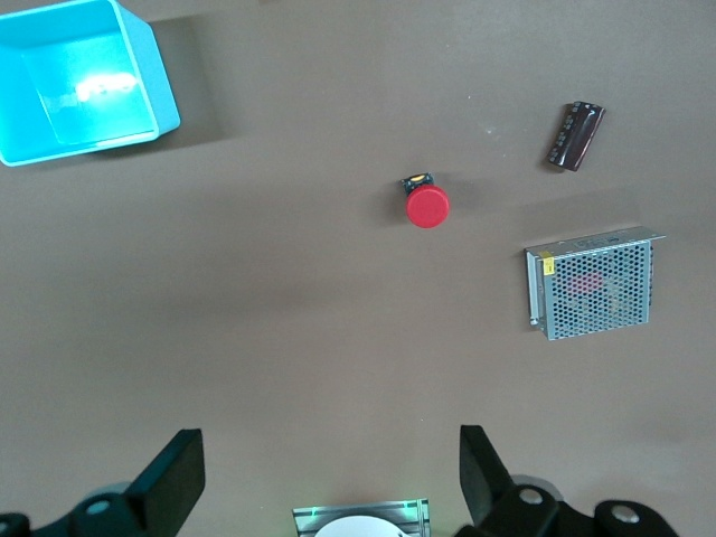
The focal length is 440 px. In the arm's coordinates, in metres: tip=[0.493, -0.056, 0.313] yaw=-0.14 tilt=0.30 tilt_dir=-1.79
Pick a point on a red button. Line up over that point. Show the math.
Red button: at (427, 207)
Going straight down, the gripper lands at: (357, 217)
Gap right in the image: about 0.065 m
Gap up in the image: about 0.027 m
Image right, in the arm's axes = (cos(yaw), sin(yaw)) = (cos(-0.14), sin(-0.14)) = (0.990, -0.140)
Image up, in the arm's axes = (-sin(yaw), cos(yaw)) = (0.140, 0.990)
Move = gap right * image right + gap up * image up = 0.065 * (0.990, -0.140) + 0.027 * (0.140, 0.990) = (0.068, 0.018) m
Goal = tip + move = (0.493, -0.056) + (0.068, 0.018) = (0.561, -0.038) m
Length of the move = sqrt(0.068^2 + 0.018^2) = 0.070 m
Lined up before moving (within 0.02 m)? 0.070 >= 0.02, so no
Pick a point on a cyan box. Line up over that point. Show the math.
Cyan box: at (157, 106)
Going straight down, the gripper lands at: (357, 217)
Gap right in the image: about -0.168 m
Gap up in the image: about 0.117 m
Image right, in the arm's axes = (cos(yaw), sin(yaw)) = (cos(-0.14), sin(-0.14)) = (0.990, -0.140)
Image up, in the arm's axes = (-sin(yaw), cos(yaw)) = (0.140, 0.990)
Move = gap right * image right + gap up * image up = -0.168 * (0.990, -0.140) + 0.117 * (0.140, 0.990) = (-0.150, 0.139) m
Goal = tip + move = (0.493, -0.056) + (-0.150, 0.139) = (0.343, 0.083) m
Length of the move = sqrt((-0.150)^2 + 0.139^2) = 0.205 m
Lined up before moving (within 0.02 m)? 0.205 >= 0.02, so no
